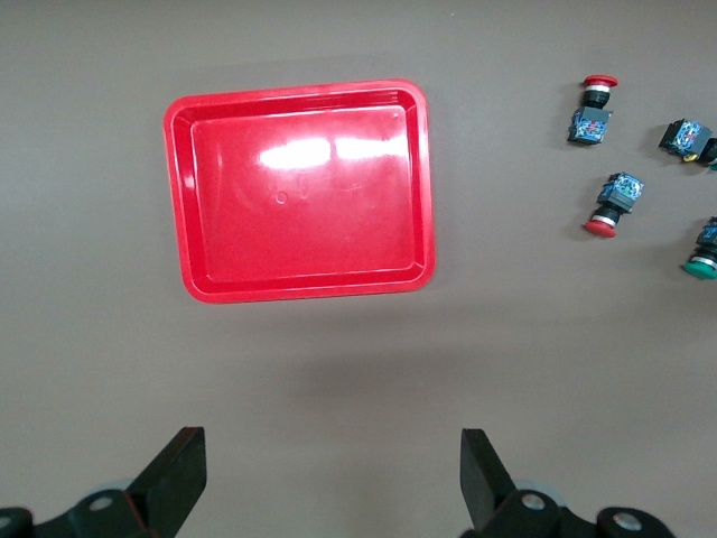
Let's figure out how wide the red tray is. Around 33.0cm.
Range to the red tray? Around 58.1cm.
